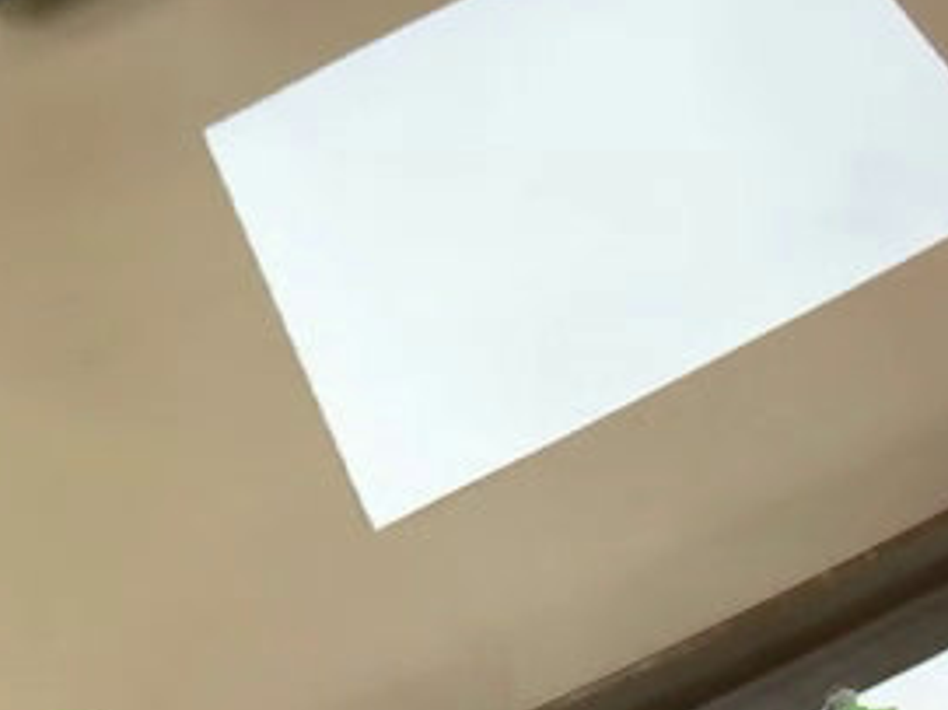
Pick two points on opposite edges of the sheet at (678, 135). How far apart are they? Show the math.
Actual size ≈ 29.5 cm
Edges: (288, 331), (908, 21)
Size in the image = √((908 − 288)² + (331 − 21)²) = 693 px
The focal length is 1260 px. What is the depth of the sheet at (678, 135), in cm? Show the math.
Depth = focal length × actual size ÷ size in the image = 1260 × 29.5 ÷ 693 = 53.6 cm
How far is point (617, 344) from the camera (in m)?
0.480
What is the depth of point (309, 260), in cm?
52.0
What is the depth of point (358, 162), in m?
0.534
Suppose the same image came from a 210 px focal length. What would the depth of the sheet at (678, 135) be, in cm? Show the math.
Depth = focal length × actual size ÷ size in the image = 210 × 29.5 ÷ 693 = 8.9 cm
